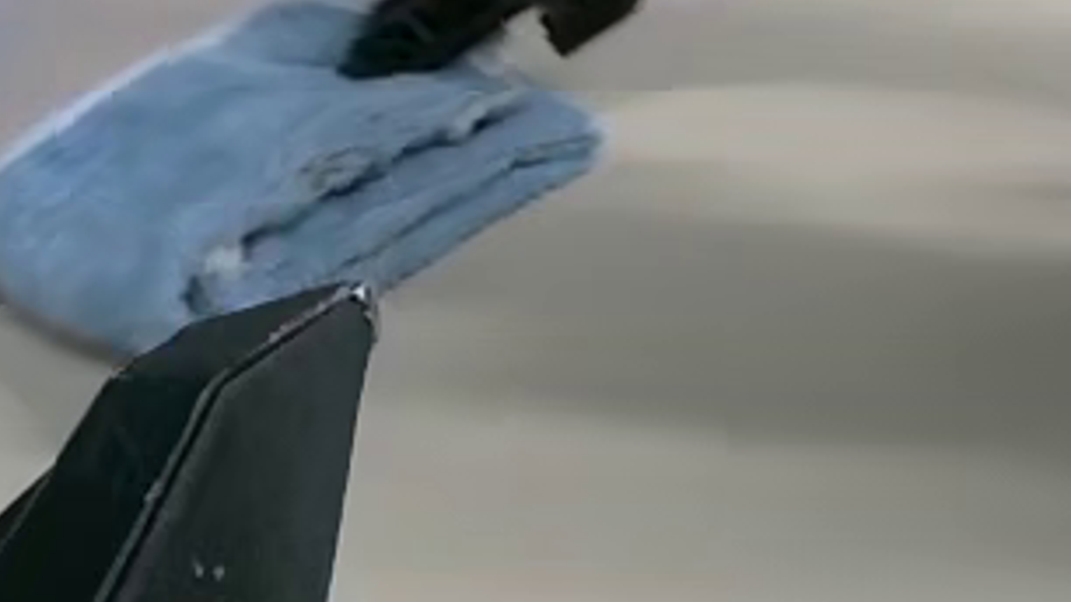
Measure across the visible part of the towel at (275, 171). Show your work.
Actual size ≈ 16.0 cm
Edges: (11, 299), (493, 66)
Size in pixels = sqrt((493 - 11)^2 + (299 - 66)^2) = 535 px
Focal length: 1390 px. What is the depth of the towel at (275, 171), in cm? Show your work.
Distance from the camera = focal length * actual size / size in pixels = 1390 * 16.0 / 535 = 41.6 cm
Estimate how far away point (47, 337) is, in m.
0.388
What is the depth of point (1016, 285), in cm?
36.1
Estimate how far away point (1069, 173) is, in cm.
40.0
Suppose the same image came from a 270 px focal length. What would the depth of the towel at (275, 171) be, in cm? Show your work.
Distance from the camera = focal length * actual size / size in pixels = 270 * 16.0 / 535 = 8.1 cm
